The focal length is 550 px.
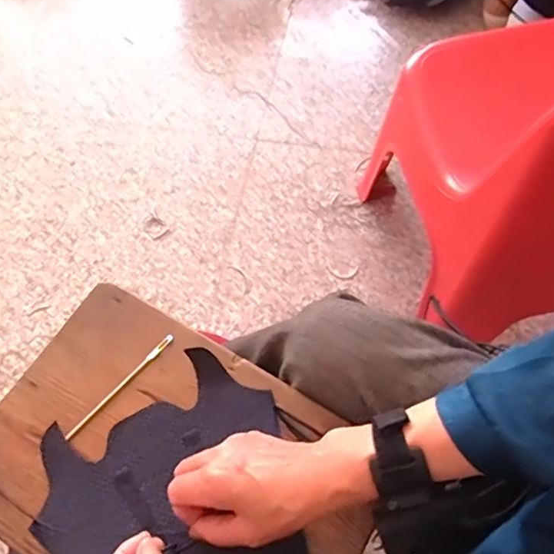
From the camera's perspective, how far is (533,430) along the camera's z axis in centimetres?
32.7

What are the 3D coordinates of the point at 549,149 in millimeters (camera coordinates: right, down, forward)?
(251, -117, 513)

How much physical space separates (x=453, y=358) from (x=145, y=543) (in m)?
0.281

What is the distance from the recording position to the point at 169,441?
47.3cm

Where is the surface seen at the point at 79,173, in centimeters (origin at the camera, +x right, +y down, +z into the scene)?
(-40.5, -21.2, 112.5)

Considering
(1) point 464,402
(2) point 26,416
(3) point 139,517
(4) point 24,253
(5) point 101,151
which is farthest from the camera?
(5) point 101,151

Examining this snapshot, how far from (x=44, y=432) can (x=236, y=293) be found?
0.532 meters

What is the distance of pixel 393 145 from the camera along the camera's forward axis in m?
0.841

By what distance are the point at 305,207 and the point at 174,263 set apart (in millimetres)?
270

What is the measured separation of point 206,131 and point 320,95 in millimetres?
260

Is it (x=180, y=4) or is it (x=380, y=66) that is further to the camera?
(x=180, y=4)

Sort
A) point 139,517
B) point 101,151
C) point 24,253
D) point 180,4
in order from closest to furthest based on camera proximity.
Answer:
1. point 139,517
2. point 24,253
3. point 101,151
4. point 180,4

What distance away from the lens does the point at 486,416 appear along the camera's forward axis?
1.113ft

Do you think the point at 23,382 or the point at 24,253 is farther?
the point at 24,253

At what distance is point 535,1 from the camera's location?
93.9 centimetres

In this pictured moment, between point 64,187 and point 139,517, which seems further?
point 64,187

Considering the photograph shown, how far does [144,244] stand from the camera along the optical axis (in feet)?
3.416

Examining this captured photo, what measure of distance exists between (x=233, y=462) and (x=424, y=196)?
0.487 metres

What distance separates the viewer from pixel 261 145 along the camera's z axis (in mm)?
1134

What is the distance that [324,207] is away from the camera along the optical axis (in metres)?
1.057

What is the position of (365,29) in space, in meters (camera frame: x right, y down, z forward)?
(0.206, -0.576, 1.290)

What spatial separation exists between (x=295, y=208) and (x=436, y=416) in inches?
29.06

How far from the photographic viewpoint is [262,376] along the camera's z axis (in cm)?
49.6
